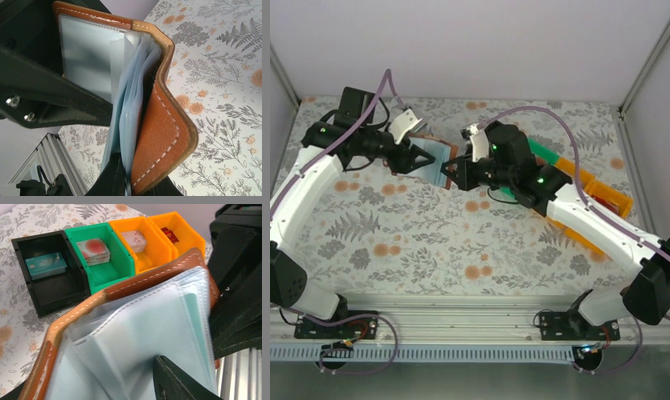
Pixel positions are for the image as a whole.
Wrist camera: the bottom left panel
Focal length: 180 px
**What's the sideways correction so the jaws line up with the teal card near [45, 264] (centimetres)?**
left by 16.2

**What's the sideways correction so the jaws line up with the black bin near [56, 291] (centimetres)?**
left by 13.1

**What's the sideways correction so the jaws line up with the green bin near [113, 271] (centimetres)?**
right by 0.9

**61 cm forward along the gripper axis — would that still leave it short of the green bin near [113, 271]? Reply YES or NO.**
NO

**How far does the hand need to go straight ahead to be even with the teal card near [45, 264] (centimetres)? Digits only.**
36.2

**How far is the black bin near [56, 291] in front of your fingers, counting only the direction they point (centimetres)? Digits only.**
32.5

